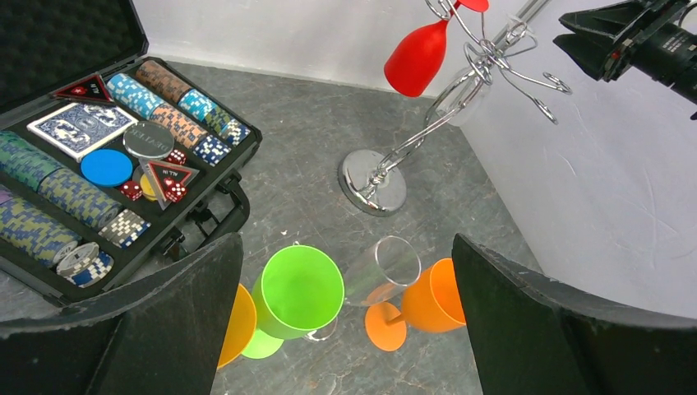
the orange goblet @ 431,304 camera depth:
409 millimetres
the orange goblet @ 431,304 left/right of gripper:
Right
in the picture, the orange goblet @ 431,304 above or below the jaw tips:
Below
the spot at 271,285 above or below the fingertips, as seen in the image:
Below
